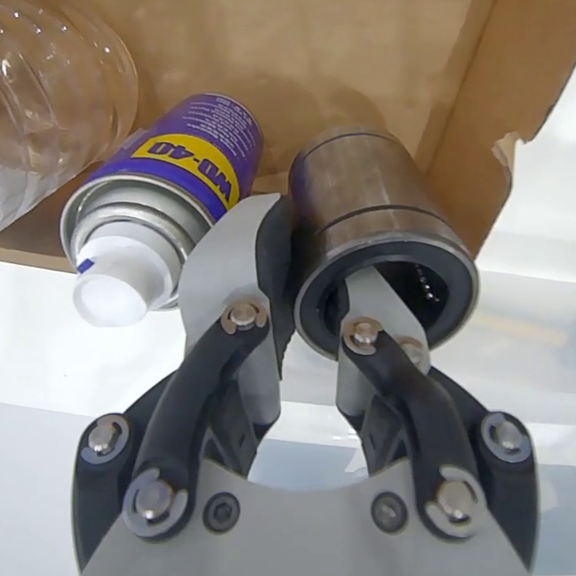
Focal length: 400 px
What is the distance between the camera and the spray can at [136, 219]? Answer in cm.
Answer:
Around 10.0 centimeters.
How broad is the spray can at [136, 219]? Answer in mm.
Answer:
33 millimeters
